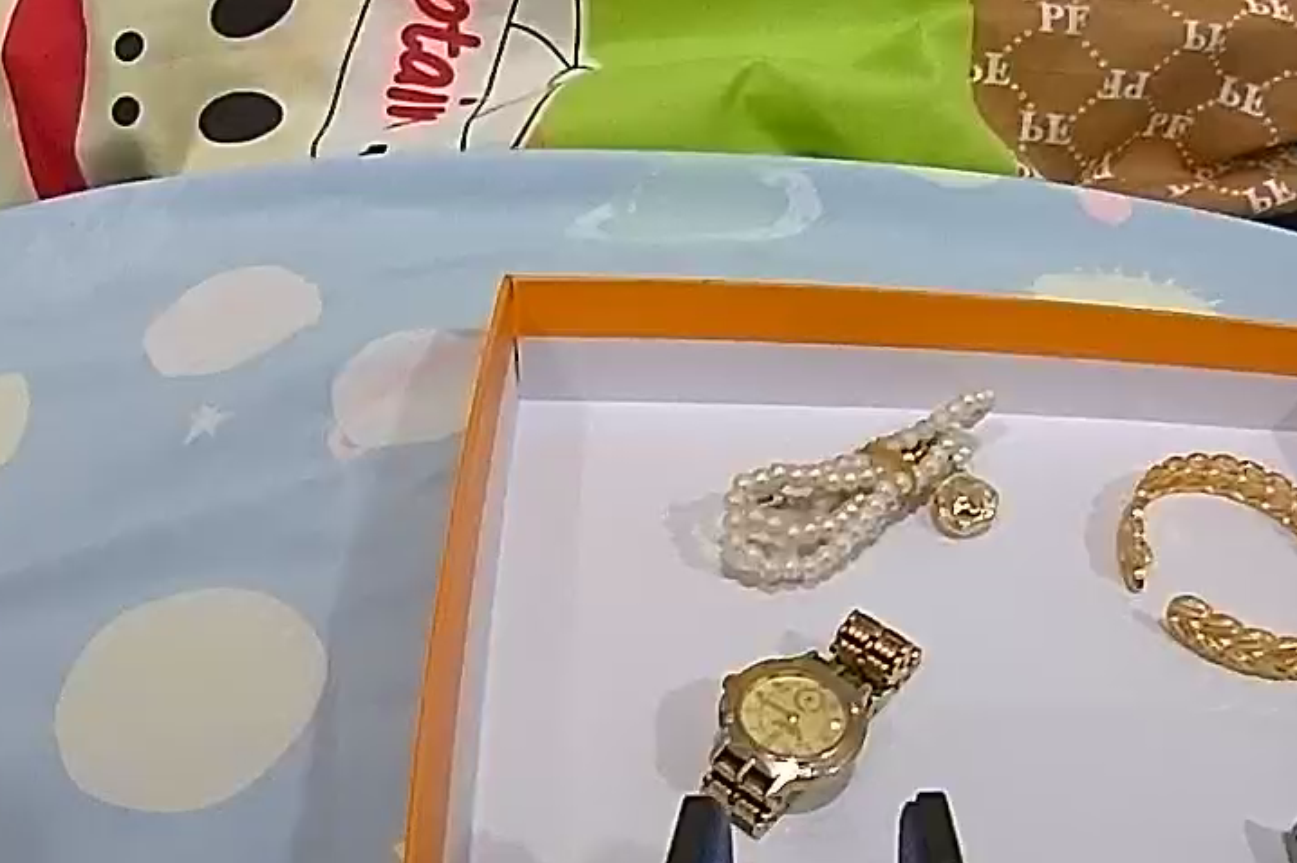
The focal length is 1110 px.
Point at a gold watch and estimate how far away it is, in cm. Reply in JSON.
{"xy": [795, 714], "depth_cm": 17.1}
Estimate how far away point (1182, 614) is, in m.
0.207
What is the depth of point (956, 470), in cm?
23.0
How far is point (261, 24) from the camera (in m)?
0.290
